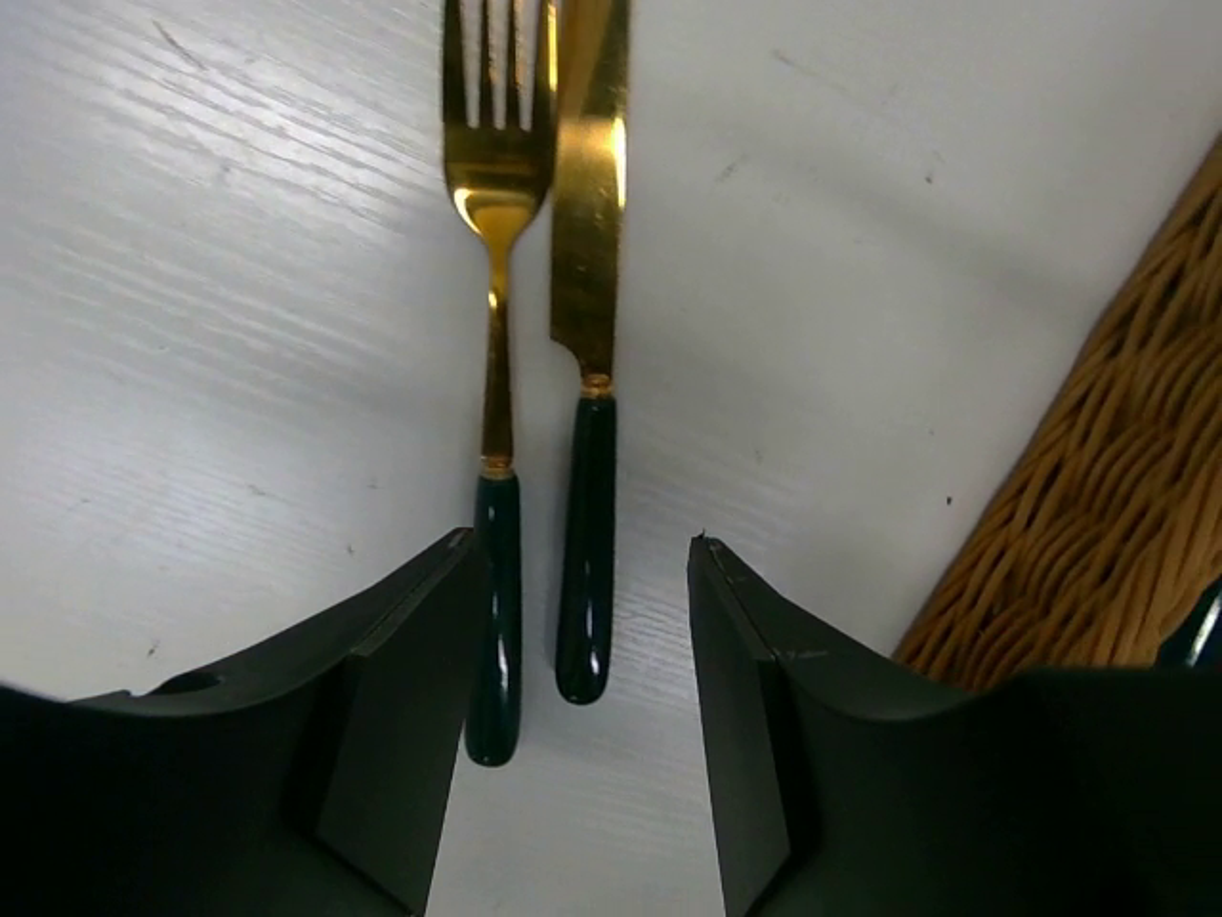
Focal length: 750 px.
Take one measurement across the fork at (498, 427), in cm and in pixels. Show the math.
Real size ≈ 16.7 cm
Opposite edges: (498, 73), (498, 765)
Size in the image = 765 - 73 = 692 px
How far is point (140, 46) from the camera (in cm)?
14.4
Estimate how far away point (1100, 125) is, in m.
0.182
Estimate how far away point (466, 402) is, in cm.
17.5
